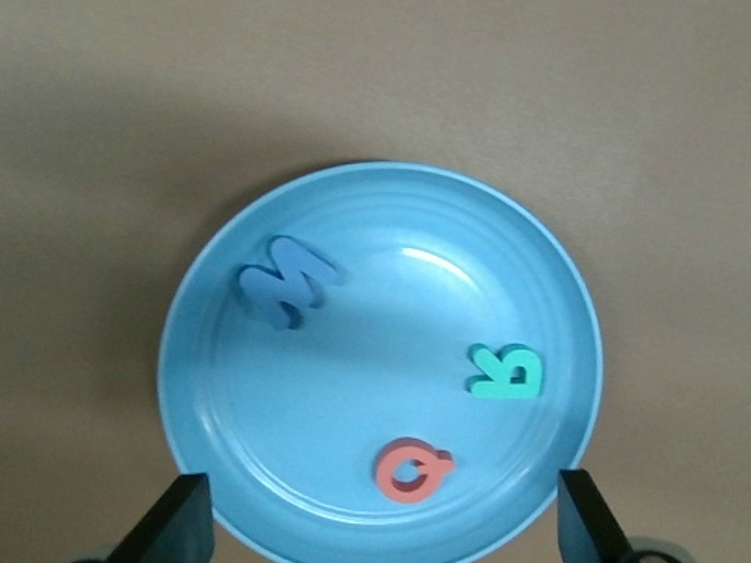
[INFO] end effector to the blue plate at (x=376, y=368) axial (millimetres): 118
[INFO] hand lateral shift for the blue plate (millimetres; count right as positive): -11
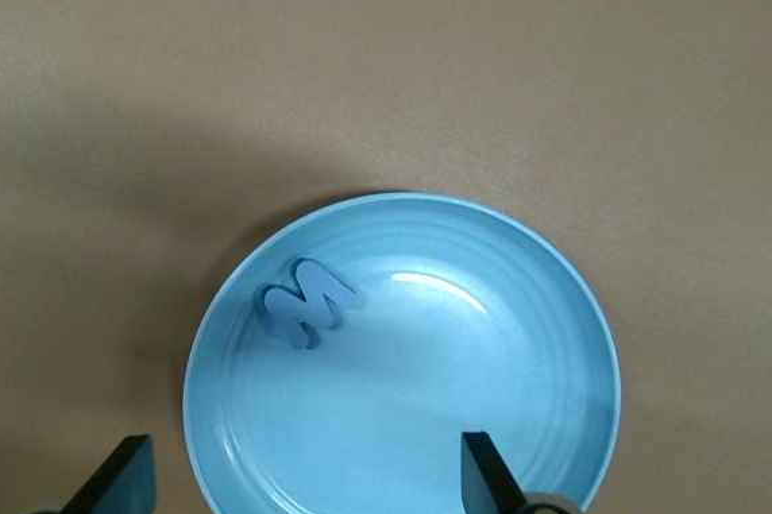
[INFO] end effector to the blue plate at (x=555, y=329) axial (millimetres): 83
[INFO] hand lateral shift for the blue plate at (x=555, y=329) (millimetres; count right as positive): +112
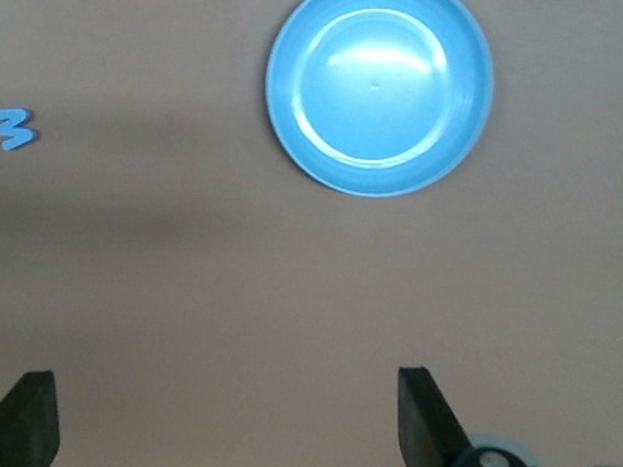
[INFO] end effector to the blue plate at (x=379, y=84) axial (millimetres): 377
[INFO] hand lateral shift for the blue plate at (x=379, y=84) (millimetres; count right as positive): +118
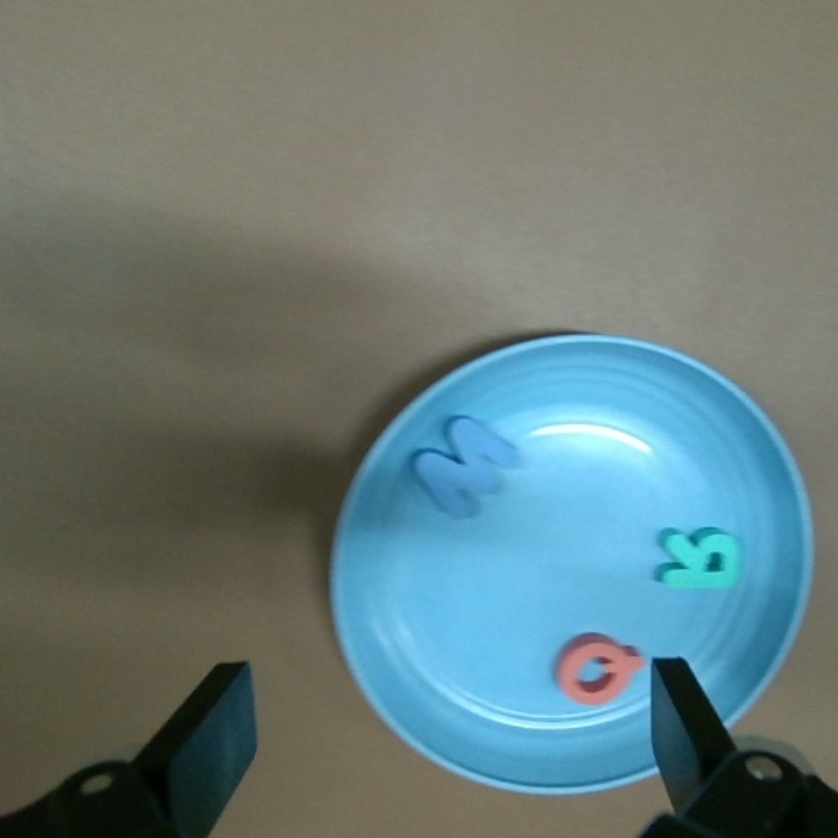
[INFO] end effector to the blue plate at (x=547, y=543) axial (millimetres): 127
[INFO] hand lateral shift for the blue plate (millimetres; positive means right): +33
